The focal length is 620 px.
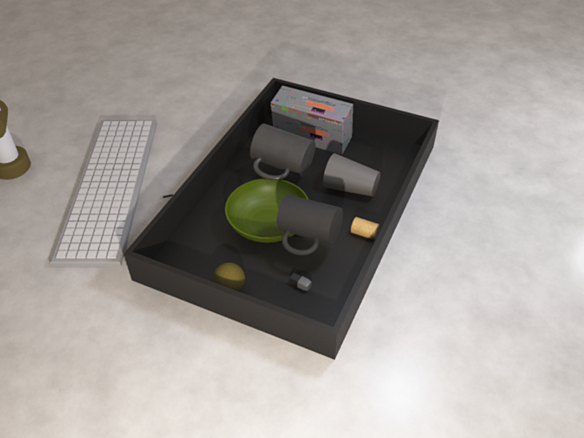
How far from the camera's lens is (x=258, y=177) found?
1.317 metres

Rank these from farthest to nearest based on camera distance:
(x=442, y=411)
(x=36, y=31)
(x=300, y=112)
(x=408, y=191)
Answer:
(x=36, y=31) → (x=300, y=112) → (x=408, y=191) → (x=442, y=411)

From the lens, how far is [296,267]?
1.143 m

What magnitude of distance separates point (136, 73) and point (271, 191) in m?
0.595

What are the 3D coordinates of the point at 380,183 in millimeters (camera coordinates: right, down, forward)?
(188, -75, 1301)

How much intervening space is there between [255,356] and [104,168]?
0.566 meters

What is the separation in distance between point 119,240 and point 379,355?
1.743 feet

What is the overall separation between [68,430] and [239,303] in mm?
322

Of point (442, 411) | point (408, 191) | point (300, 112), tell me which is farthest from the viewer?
point (300, 112)

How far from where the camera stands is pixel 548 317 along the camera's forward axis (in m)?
1.069

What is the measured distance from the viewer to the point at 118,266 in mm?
1147

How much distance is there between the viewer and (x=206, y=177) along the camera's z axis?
1259 mm

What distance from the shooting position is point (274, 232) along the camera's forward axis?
3.935ft

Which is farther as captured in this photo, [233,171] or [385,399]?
[233,171]

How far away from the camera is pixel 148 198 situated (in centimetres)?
127.7

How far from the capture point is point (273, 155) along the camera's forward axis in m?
1.240

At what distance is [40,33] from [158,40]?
0.344 m

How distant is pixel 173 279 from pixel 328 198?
0.380 metres

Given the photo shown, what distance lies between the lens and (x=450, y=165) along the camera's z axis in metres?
1.346

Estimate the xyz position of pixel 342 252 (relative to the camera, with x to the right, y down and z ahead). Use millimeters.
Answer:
(95, 64, 1168)

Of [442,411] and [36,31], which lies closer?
[442,411]

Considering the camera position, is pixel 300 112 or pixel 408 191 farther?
pixel 300 112

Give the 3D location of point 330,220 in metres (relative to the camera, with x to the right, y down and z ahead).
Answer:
(0.067, 0.003, 1.070)
